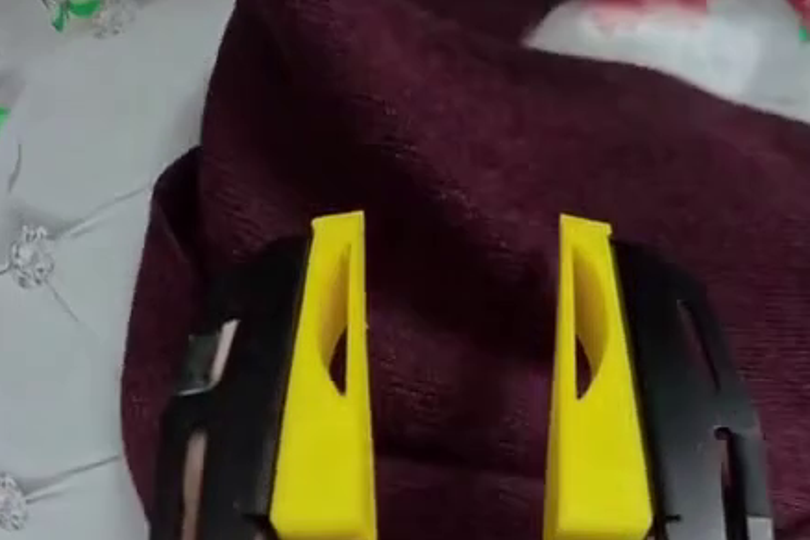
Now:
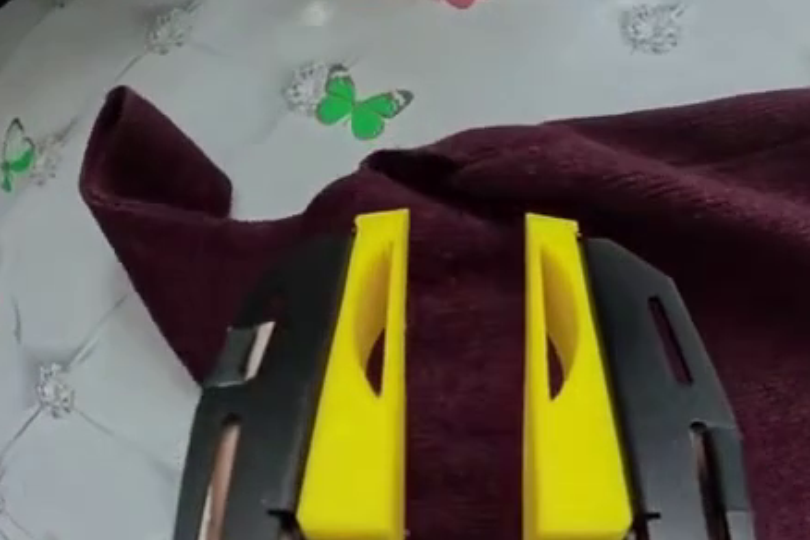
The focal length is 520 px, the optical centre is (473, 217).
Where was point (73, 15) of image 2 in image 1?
out of view
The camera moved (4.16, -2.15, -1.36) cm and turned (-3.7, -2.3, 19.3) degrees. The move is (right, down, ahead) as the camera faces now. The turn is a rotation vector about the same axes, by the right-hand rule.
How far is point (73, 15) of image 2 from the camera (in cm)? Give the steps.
Same point in image 1: out of view, so can't triangulate
Depth ≈ 26.6 cm
